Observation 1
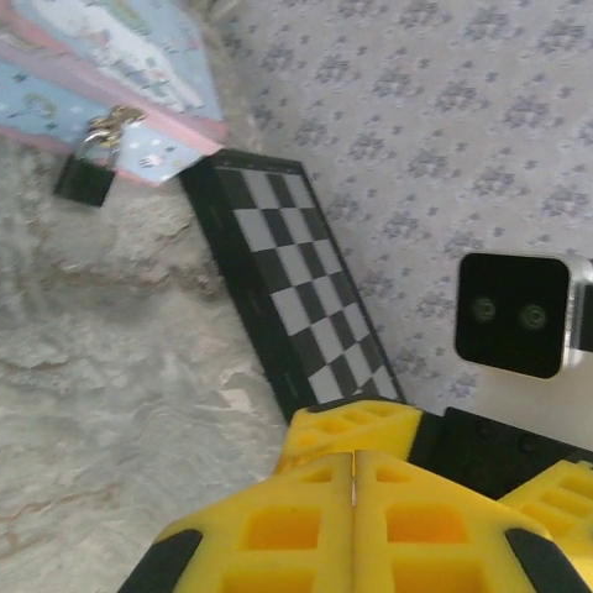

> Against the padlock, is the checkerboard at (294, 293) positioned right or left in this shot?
Right.
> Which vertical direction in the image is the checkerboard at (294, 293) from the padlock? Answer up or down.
Down.
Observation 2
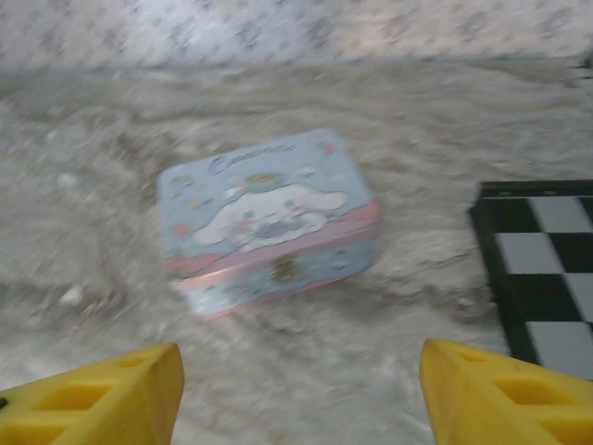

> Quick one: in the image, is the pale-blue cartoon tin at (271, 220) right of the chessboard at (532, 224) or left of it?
Left.
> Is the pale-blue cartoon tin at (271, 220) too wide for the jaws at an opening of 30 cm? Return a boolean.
False
